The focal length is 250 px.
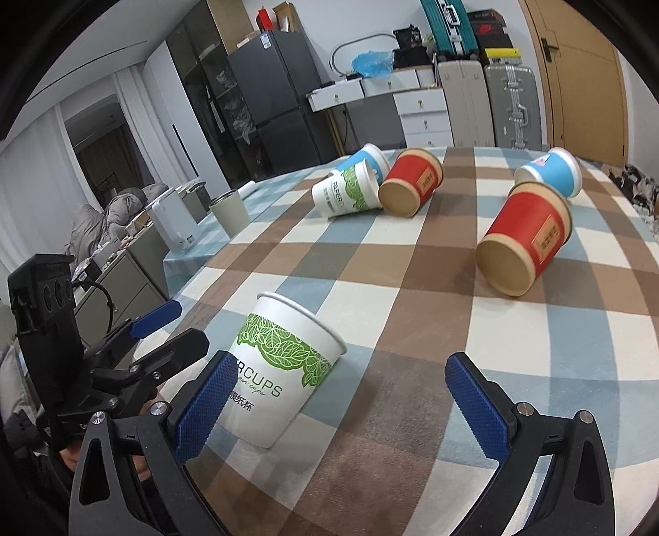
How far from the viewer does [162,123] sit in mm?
2592

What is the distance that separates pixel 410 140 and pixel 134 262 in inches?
77.29

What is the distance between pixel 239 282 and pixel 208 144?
12.039ft

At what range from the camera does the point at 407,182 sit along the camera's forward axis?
288 mm

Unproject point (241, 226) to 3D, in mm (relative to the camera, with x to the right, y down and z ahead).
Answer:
(-275, -159, 649)

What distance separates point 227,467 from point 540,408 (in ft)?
0.734

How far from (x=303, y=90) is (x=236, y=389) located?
257.0 cm

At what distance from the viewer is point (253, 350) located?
0.139 meters

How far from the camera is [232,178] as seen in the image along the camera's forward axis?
338.8 centimetres

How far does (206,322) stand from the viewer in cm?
28.4

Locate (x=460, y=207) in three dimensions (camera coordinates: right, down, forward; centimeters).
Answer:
(16.2, -10.5, 30.5)

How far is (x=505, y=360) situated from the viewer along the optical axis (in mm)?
145

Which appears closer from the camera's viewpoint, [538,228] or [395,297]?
[538,228]

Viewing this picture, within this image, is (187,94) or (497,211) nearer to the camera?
(497,211)

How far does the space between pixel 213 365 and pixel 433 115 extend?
196.3 cm

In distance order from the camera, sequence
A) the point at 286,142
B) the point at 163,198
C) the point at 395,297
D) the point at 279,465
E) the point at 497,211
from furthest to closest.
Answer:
the point at 286,142 > the point at 163,198 > the point at 497,211 > the point at 395,297 > the point at 279,465

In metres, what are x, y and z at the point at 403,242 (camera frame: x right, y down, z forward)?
(0.072, -0.048, 0.283)

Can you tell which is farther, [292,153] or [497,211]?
[292,153]

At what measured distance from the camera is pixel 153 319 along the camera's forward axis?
0.197m

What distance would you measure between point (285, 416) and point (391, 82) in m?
2.034

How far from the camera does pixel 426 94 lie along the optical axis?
4.341 ft

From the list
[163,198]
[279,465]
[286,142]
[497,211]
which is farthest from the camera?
[286,142]

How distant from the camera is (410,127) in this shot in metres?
1.591
